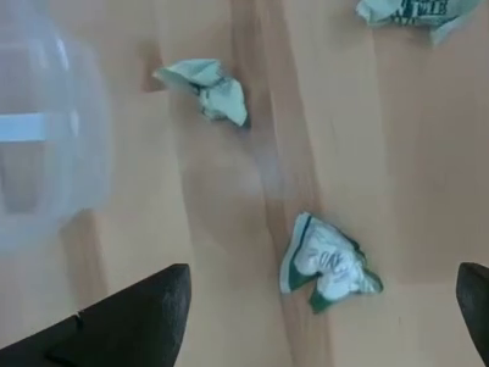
Q1. From the wrist camera view, is the green-and-white paper sweetener packet near (438, 20) on the gripper's left side? True or false?
A1. false

Q2. What is the remaining forward travel for the fingers to reach the green-and-white paper sweetener packet near (438, 20)?
A2. 7.3 centimetres

Q3. What up/down adjustment of the end effector, in its own frame, centers it on the green-and-white paper sweetener packet near (438, 20)?
A3. up: 7.4 centimetres

